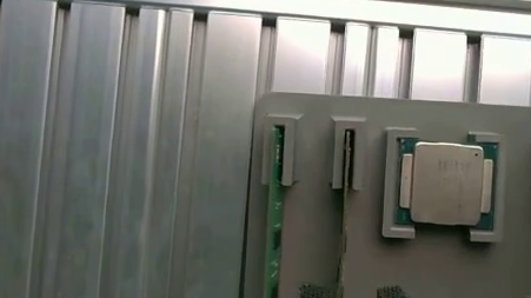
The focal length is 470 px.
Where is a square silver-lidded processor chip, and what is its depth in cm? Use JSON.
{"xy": [447, 170], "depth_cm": 24.6}
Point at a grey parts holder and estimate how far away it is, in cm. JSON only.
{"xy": [469, 287], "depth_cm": 25.8}
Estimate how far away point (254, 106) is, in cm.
26.4
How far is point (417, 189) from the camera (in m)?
0.245
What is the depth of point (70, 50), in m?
0.265
